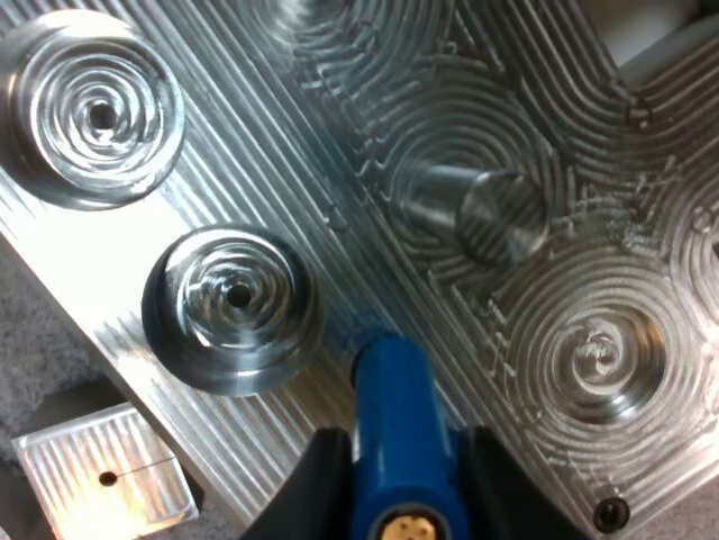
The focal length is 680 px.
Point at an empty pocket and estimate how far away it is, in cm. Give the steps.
Position in the image: (233, 311)
Opposite edges: (142, 311), (321, 311)
Apparent span = 321 − 142 = 179 px
True span ≈ 4.0 cm
Distance from the camera = focal length × true span ÷ apparent span = 680 × 4.0 ÷ 179 = 15.2 cm
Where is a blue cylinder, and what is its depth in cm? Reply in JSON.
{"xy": [402, 443], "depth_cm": 10.0}
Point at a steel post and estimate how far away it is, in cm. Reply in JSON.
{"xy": [490, 213], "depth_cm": 11.6}
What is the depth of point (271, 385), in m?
0.163
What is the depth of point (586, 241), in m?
0.165
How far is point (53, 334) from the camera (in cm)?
20.9
